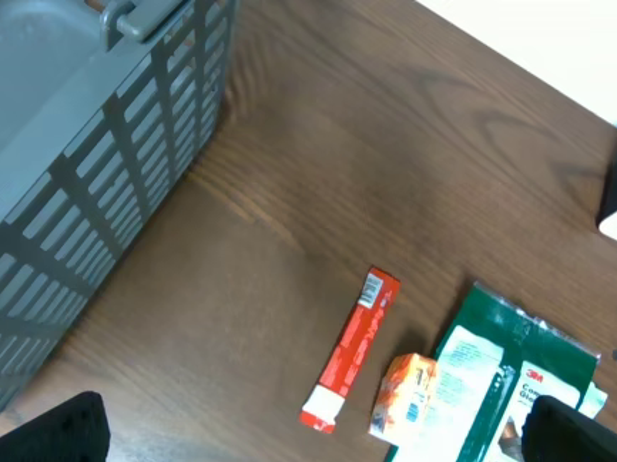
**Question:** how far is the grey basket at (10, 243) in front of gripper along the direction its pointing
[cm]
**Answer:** 11.4 centimeters

